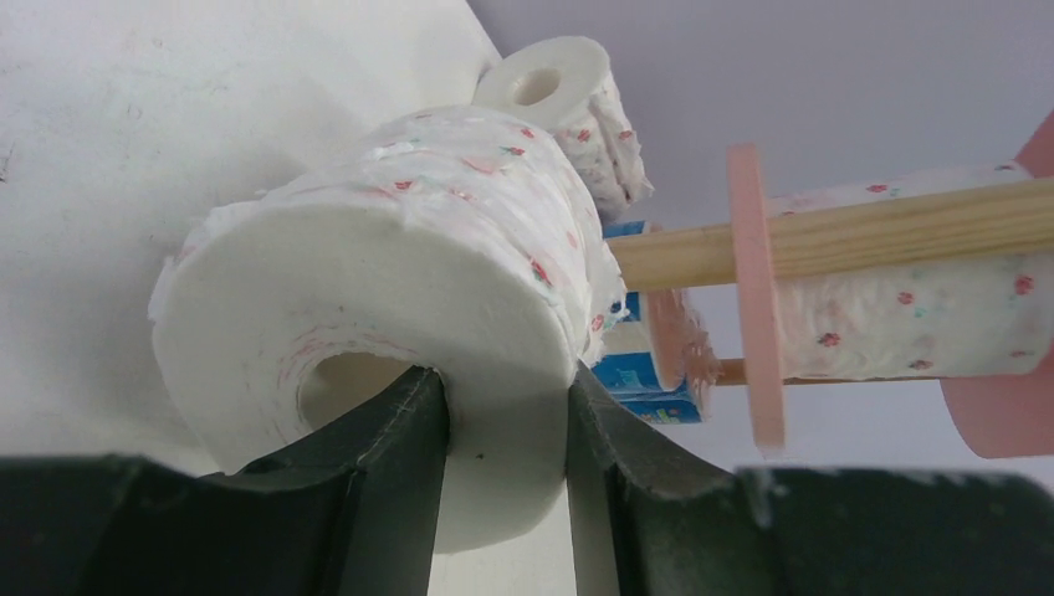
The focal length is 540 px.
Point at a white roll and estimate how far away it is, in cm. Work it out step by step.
Position in the image: (426, 260)
Edges: (198, 229), (575, 371)
Size in pixels = √((575 − 198)² + (371 − 229)²) = 403 px
Actual size ≈ 8.8 cm
Depth = focal length × actual size ÷ size in pixels = 540 × 8.8 ÷ 403 = 11.8 cm
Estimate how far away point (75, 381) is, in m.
0.158
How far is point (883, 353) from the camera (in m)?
0.268
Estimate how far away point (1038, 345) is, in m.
0.241
